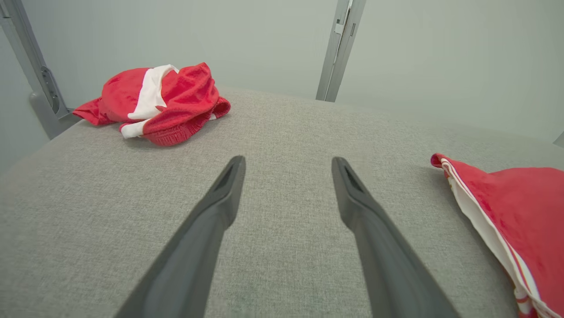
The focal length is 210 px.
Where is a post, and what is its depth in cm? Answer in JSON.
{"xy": [337, 49], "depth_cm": 68.0}
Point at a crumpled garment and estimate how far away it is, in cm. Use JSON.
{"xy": [176, 97], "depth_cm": 26.7}
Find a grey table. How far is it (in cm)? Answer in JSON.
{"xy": [286, 128], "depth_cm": 32.9}
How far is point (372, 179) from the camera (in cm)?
26.1
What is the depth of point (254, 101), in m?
0.399
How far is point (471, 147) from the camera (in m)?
0.368
